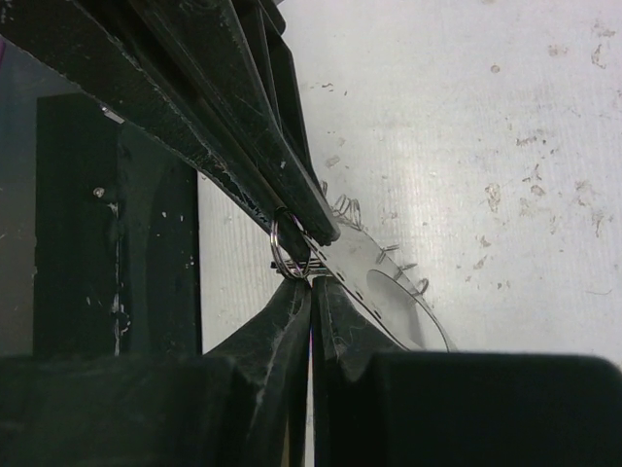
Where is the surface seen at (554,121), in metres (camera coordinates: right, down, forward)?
(0.184, -0.085, 0.312)

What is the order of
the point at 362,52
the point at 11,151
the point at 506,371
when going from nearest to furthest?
the point at 506,371
the point at 362,52
the point at 11,151

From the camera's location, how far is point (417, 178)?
0.32 metres

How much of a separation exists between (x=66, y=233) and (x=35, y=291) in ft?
0.17

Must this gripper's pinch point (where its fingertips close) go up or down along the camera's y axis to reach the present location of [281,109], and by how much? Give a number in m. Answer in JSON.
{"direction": "up", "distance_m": 0.061}

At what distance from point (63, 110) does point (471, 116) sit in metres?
0.33

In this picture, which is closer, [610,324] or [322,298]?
[322,298]

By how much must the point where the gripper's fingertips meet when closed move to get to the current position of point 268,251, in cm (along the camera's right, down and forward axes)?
(-3.2, -0.4, 17.5)

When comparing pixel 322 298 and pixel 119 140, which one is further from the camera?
pixel 119 140

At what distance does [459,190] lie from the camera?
0.31m

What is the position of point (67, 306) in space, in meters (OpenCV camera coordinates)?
(-0.193, 0.058, 0.336)

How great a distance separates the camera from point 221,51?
0.10 m

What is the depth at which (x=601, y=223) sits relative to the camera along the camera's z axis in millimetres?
300

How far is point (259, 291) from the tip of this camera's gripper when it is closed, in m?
0.18

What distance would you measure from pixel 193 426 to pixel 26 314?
374 millimetres

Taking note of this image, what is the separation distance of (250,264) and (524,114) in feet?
0.78

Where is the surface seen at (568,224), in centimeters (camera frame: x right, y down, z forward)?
(18.8, -0.7, 30.2)

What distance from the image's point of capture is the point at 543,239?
30.3 cm

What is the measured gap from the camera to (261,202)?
124 millimetres

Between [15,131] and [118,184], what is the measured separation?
0.11 meters

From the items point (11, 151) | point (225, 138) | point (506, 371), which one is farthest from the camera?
point (11, 151)

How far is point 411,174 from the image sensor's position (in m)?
0.32

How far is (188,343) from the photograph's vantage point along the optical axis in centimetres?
32.4

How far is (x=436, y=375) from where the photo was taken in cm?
3.3

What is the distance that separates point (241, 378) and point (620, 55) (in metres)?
0.39

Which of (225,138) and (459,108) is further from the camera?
(459,108)

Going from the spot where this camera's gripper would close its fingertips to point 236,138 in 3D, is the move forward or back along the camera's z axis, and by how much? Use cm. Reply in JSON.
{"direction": "back", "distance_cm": 3.4}
